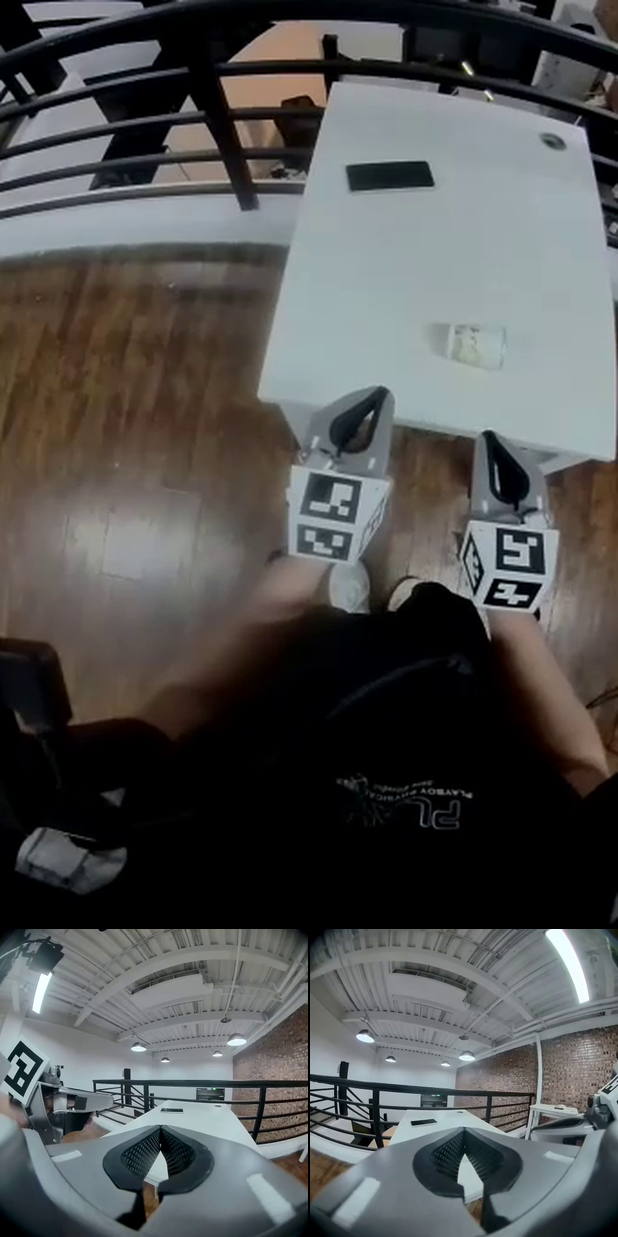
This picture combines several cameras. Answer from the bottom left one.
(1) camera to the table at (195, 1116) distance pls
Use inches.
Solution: 21 in.
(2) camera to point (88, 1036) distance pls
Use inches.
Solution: 110 in.
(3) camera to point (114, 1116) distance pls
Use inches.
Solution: 86 in.
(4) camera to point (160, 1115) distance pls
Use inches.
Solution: 22 in.
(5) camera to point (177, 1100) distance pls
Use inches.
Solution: 38 in.
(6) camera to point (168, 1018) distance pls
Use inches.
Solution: 103 in.
